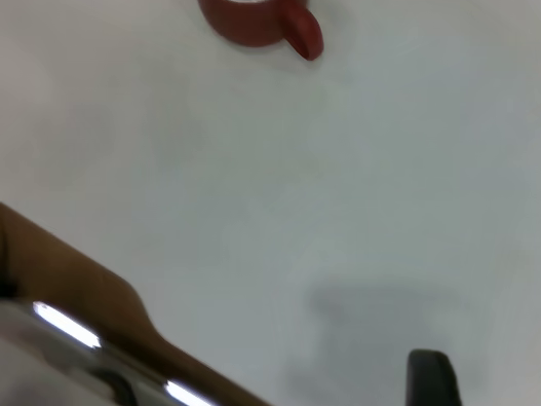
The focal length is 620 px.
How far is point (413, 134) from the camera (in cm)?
55.7
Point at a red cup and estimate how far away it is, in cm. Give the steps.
Location: (254, 19)
Edge pixels: (204, 15), (312, 15)
Size in the image = 312 - 204 = 108 px
Physical size ≈ 9.3 cm
Distance = focal length · physical size / size in the image = 620 · 9.3 / 108 = 53.4 cm
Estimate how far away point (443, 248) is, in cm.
54.9
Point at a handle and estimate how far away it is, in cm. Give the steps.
Location: (302, 31)
Edge pixels: (283, 7), (321, 53)
Size in the image = √((321 - 283)² + (53 - 7)²) = 60 px
Physical size ≈ 5.0 cm
Distance = focal length · physical size / size in the image = 620 · 5.0 / 60 = 51.7 cm
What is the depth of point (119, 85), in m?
0.55
